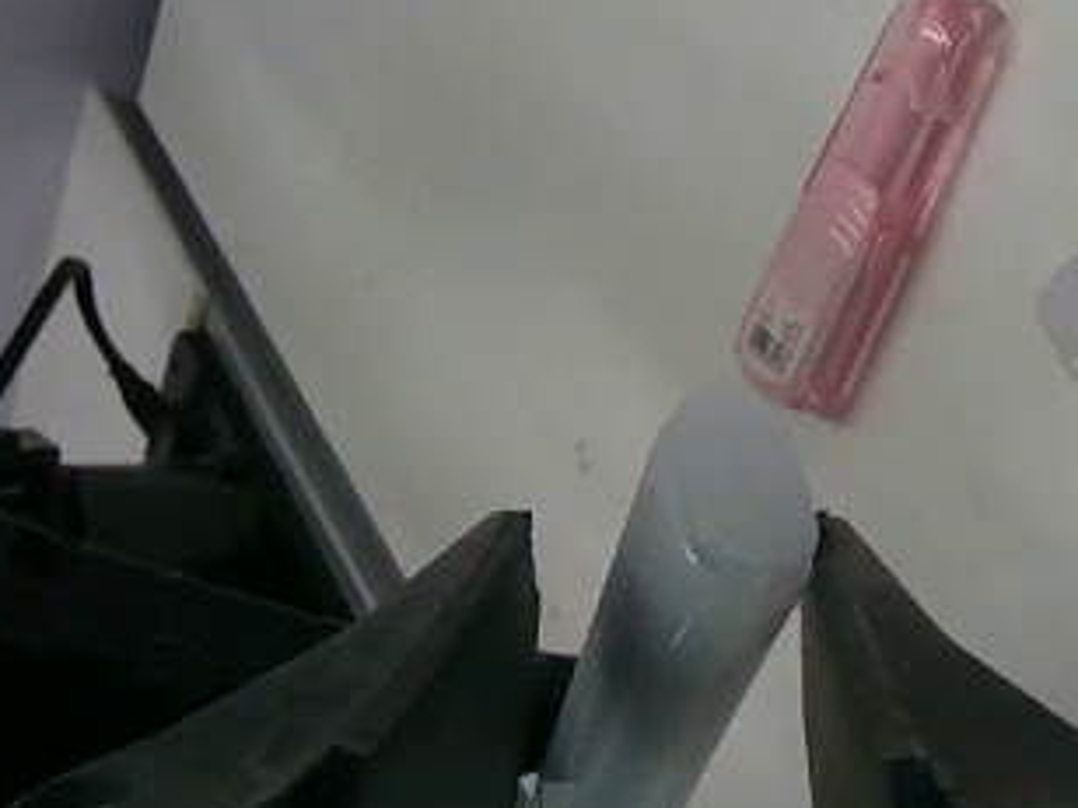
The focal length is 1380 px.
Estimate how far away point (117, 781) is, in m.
0.08
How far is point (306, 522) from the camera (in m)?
0.44
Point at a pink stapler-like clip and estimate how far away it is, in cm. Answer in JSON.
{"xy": [883, 169], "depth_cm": 25.2}
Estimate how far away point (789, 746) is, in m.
0.28
